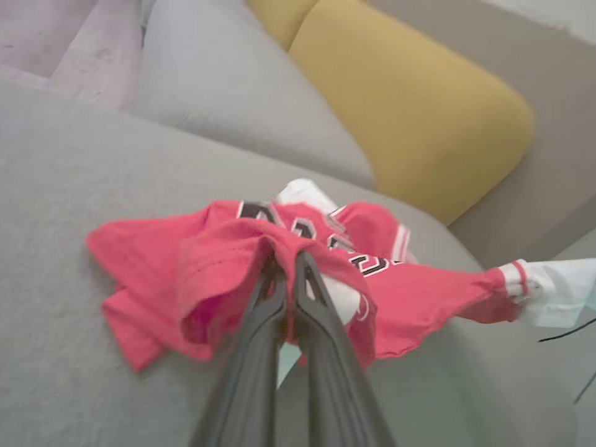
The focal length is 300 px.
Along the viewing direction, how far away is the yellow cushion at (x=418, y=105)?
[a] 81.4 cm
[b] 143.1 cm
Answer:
[a] 81.4 cm
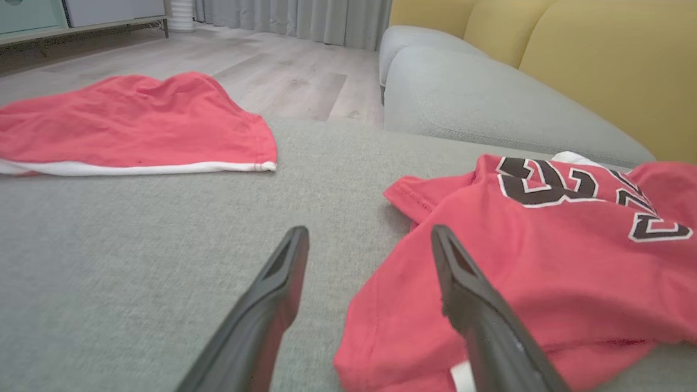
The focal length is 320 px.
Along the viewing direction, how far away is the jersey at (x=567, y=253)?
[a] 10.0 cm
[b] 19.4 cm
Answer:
[b] 19.4 cm
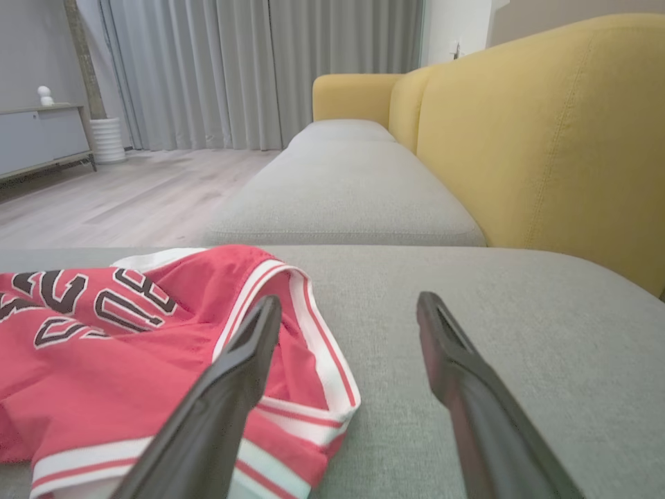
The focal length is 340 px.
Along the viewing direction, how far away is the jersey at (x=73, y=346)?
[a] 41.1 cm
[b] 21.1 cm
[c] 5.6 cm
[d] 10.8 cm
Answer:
[b] 21.1 cm
